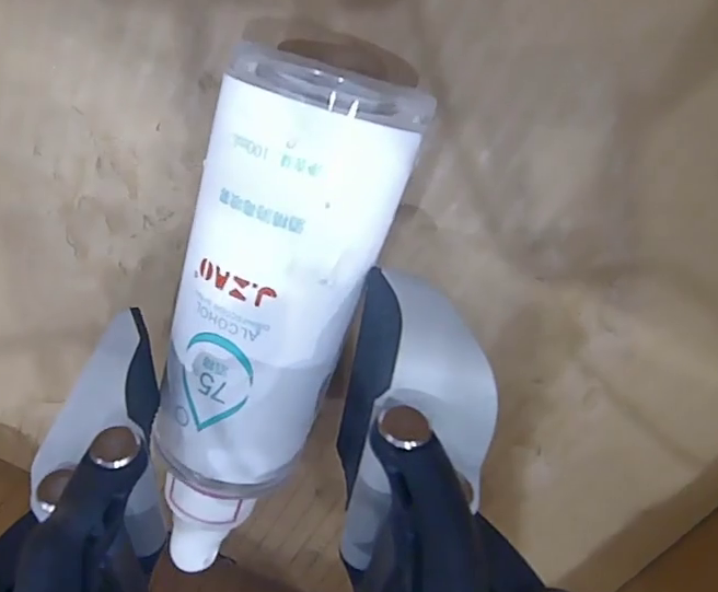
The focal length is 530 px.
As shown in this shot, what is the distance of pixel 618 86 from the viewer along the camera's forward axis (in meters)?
0.12

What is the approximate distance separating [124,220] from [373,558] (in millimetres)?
102

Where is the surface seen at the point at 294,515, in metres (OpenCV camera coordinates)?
(-0.022, 0.074, 0.175)

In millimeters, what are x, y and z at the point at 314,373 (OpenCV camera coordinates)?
(-10, 17, 111)

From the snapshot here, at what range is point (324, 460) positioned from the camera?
16.5cm

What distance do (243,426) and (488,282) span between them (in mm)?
71

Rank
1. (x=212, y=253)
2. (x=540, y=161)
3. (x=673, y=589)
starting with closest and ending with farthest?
1. (x=212, y=253)
2. (x=540, y=161)
3. (x=673, y=589)

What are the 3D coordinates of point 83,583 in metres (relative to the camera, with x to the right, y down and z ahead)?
(-0.036, 0.038, 0.065)

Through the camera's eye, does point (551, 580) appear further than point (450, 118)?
Yes

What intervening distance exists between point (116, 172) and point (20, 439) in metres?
0.10

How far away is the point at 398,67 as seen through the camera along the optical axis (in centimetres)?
11.8

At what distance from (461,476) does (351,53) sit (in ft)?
0.29

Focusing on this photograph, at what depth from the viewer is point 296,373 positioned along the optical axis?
0.11 meters

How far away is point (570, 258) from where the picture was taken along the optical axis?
13.8 centimetres

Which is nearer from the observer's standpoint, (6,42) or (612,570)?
(6,42)

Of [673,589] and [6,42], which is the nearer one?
[6,42]

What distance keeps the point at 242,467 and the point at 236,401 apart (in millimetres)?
17

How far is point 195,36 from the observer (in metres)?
0.12

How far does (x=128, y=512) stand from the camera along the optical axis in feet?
0.26

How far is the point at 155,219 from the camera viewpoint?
134 mm

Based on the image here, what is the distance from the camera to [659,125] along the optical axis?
0.12m

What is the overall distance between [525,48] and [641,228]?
0.05 m

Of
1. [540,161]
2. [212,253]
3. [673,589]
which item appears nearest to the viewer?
[212,253]
